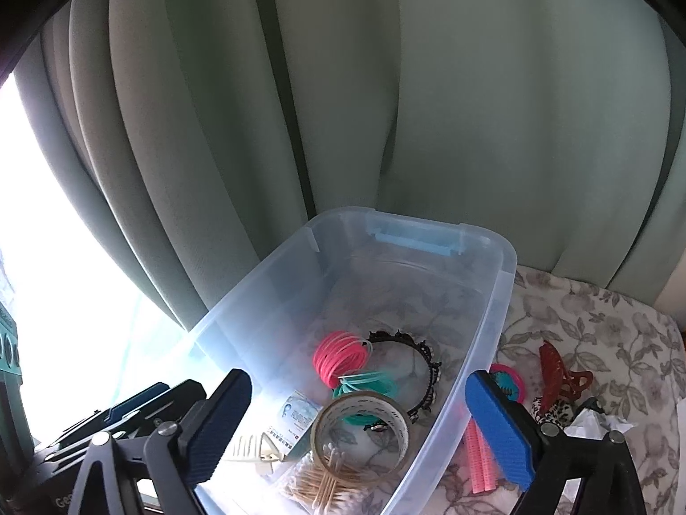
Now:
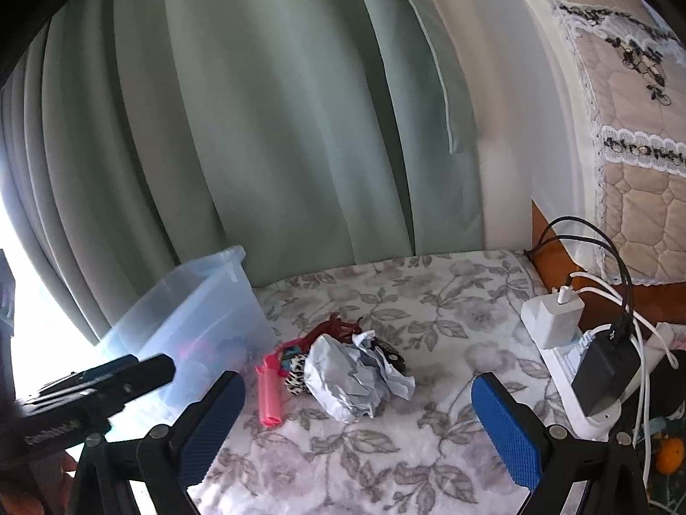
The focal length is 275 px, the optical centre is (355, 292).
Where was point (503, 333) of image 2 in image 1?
[665, 417]
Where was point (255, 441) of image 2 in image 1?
[453, 508]
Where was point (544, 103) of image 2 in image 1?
out of view
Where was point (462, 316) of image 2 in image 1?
[645, 387]
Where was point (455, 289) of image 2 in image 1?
[640, 350]
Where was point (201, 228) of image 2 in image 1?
[366, 155]
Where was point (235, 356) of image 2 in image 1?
[446, 396]
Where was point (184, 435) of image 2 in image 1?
on the gripper
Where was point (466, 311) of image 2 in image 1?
[647, 382]
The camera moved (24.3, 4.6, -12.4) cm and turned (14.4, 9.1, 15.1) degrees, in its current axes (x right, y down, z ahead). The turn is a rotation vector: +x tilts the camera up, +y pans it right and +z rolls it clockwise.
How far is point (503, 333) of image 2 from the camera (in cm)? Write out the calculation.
Match in image 1: (665, 417)
Lens distortion: too large to triangulate
Depth ≈ 29.9 cm
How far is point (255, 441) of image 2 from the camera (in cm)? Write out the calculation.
Match in image 1: (453, 508)
Lens distortion: too large to triangulate
Depth ≈ 27.6 cm
